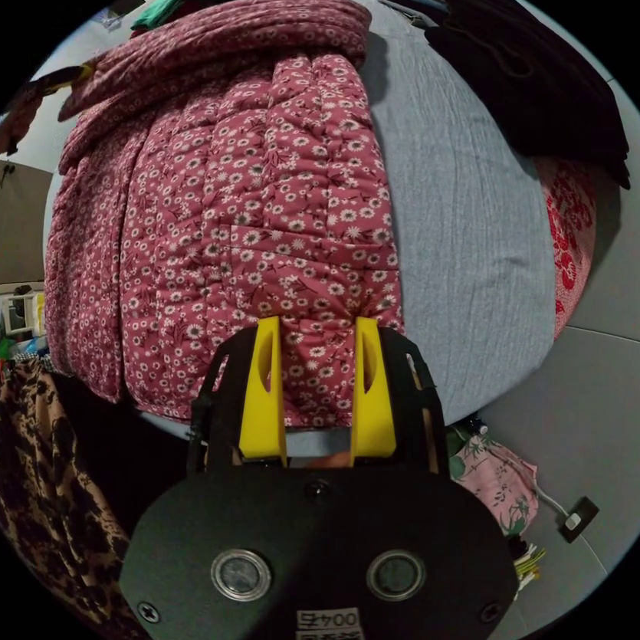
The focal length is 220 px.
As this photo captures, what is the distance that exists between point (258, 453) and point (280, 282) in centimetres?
10.6

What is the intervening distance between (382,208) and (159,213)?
18.5cm

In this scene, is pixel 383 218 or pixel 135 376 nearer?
pixel 383 218

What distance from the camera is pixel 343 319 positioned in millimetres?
144

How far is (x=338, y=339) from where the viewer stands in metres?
0.14

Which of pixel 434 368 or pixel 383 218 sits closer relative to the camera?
pixel 383 218

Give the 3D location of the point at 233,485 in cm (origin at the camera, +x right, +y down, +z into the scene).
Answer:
(-2.3, 4.3, 4.3)

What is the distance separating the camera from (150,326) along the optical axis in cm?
15.4

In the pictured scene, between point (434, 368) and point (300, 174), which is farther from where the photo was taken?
point (434, 368)

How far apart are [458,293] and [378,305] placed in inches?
3.24

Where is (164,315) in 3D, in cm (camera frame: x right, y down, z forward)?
(-13.0, -0.5, 15.3)

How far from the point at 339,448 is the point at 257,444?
15.2cm

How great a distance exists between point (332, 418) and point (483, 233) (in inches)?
8.23

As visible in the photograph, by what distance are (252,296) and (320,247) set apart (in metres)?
0.06

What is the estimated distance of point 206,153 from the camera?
13.7 centimetres

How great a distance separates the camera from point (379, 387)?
79 mm

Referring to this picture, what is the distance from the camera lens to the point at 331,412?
0.15 metres

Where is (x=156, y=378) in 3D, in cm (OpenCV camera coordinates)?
(-15.1, 5.1, 16.0)

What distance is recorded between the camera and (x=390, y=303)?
5.51 inches

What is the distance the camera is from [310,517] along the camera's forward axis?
3.7cm

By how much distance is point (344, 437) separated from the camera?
178 millimetres
